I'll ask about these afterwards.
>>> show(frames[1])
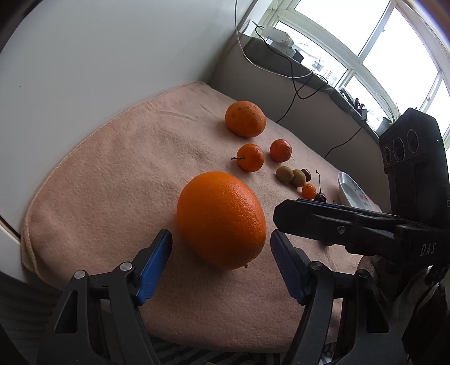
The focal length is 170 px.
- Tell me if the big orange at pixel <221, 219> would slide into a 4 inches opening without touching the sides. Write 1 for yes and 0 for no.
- 1
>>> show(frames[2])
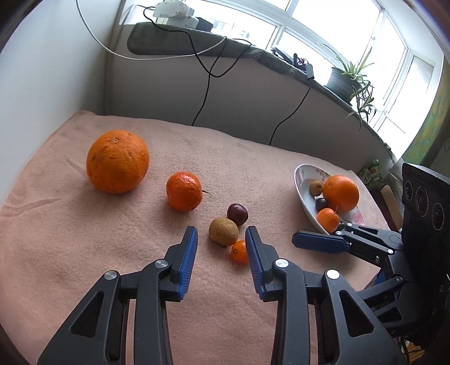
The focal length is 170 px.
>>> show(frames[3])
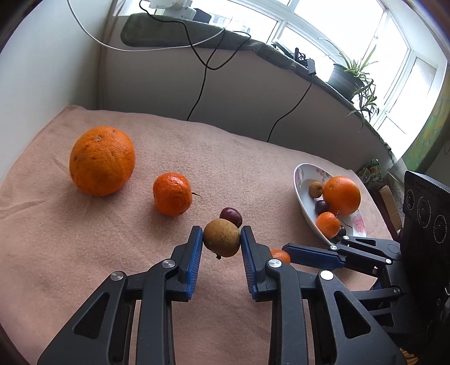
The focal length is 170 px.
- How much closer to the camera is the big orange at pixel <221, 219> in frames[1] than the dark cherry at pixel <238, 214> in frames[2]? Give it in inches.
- 3.2 inches.
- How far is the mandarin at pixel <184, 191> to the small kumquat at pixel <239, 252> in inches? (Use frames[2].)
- Roughly 3.0 inches.
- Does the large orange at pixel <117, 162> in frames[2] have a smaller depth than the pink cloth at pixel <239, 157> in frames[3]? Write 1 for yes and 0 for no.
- 1
